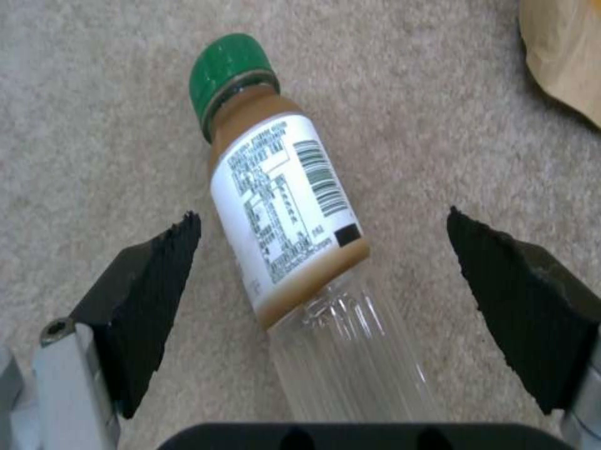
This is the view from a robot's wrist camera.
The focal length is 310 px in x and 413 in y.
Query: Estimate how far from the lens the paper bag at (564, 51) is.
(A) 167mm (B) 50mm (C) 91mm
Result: A
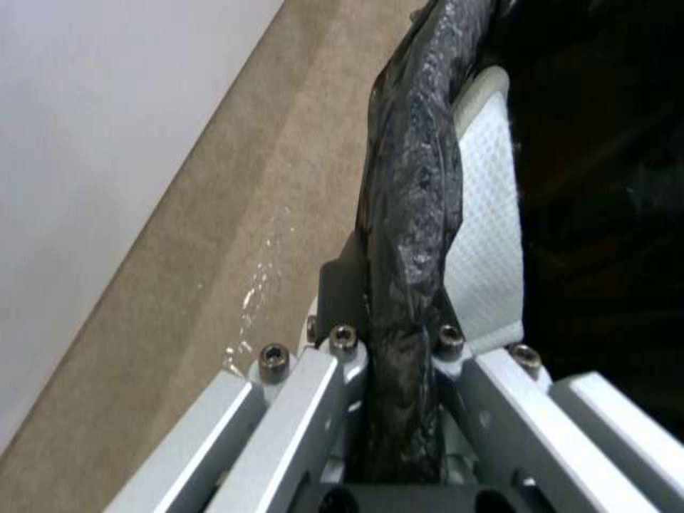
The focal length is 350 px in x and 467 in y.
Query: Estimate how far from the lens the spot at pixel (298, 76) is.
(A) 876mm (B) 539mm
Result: A
